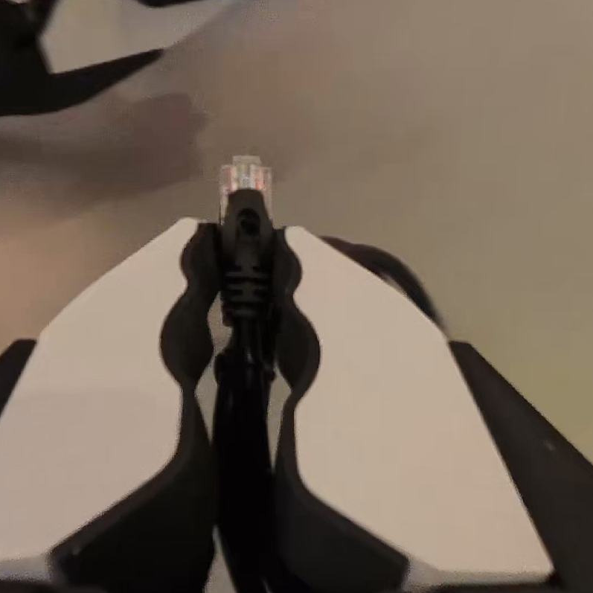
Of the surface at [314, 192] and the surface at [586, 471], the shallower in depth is the surface at [586, 471].
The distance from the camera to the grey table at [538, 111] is 32 cm.
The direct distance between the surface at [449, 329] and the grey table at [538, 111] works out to 12 cm.
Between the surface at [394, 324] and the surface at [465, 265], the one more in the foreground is the surface at [394, 324].
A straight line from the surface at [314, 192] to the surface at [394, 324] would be 22 cm long.
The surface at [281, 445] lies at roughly 8 cm from the camera.
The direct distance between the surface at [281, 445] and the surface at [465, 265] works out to 24 cm.
